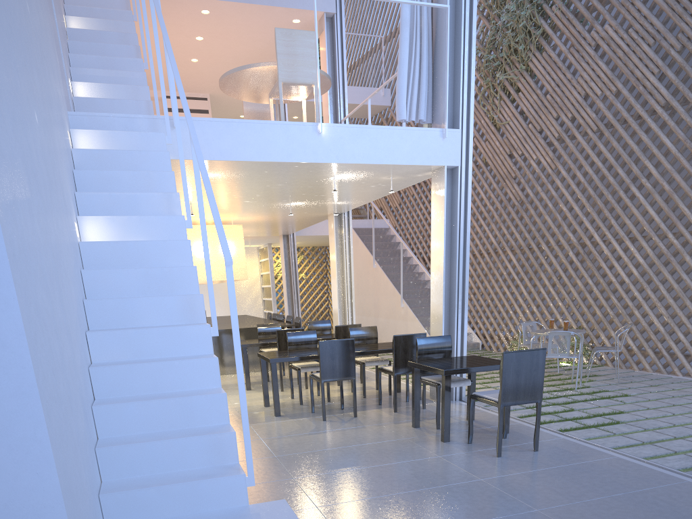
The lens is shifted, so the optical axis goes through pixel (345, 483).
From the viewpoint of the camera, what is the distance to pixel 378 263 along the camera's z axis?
6.03 m

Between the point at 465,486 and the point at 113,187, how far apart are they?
1.75m

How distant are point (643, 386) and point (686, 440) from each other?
1.30 metres

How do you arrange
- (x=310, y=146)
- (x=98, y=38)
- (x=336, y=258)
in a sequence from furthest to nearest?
(x=336, y=258) > (x=98, y=38) > (x=310, y=146)

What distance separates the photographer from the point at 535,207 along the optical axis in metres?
4.71

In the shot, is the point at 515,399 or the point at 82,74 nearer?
the point at 515,399

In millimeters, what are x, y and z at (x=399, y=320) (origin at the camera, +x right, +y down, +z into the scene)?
(564, -1706, 5839)

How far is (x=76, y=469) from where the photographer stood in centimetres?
112

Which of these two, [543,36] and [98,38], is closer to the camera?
[98,38]

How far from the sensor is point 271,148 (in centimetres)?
256

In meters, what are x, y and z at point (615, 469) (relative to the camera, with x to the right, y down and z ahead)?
(0.98, -0.05, 2.02)

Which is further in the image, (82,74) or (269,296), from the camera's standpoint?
(269,296)

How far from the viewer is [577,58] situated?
4.04 m

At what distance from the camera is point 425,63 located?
108 inches

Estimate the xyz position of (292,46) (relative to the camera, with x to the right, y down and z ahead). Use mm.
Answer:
(-248, -2038, 2595)

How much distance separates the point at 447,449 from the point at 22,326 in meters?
1.77

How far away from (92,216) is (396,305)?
13.9 feet

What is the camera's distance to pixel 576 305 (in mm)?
4506

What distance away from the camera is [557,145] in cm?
432

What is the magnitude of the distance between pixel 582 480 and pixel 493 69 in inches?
183

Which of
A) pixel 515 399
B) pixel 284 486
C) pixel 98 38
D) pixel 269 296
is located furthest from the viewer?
pixel 269 296

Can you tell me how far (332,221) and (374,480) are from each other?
3.32 metres

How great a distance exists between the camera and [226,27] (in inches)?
167
